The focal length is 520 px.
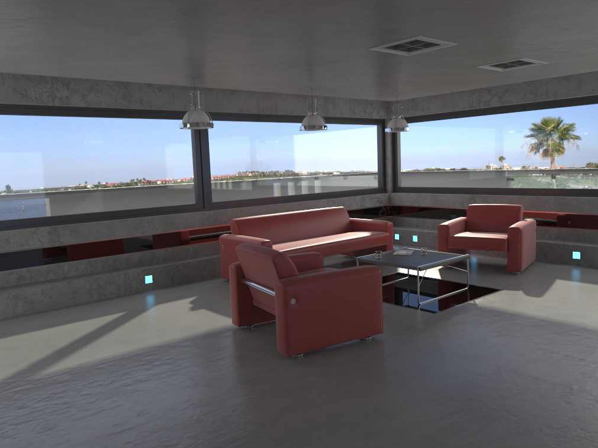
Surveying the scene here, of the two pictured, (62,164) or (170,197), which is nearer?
(62,164)

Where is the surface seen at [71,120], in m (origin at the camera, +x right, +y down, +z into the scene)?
(-2.93, -1.34, 6.75)

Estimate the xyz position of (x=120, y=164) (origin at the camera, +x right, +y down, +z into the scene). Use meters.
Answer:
(-2.45, -0.82, 7.20)

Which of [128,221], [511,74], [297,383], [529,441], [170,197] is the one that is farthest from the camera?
[170,197]

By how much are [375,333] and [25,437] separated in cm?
287

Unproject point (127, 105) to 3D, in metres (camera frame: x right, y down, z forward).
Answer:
(-2.31, -1.61, 7.06)

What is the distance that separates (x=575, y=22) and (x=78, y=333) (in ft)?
17.4

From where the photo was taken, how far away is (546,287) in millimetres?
6418

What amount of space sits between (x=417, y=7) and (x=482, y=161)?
622cm

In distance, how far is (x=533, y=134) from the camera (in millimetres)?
8506

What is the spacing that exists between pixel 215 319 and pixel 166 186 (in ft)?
9.16

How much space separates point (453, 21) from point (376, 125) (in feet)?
21.8

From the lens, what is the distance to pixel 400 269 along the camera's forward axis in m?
7.81

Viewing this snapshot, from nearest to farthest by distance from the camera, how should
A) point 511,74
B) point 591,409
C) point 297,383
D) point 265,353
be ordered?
1. point 591,409
2. point 297,383
3. point 265,353
4. point 511,74

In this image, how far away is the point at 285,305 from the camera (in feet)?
14.0

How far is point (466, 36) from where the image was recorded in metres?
4.41

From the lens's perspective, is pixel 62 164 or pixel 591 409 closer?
pixel 591 409

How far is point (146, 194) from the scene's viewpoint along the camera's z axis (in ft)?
24.5

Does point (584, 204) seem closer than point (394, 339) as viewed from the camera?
No

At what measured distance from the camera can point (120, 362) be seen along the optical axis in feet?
14.6

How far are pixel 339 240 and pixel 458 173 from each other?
3404 millimetres

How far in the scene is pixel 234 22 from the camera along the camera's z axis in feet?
12.2

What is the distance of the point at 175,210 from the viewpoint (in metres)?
7.71
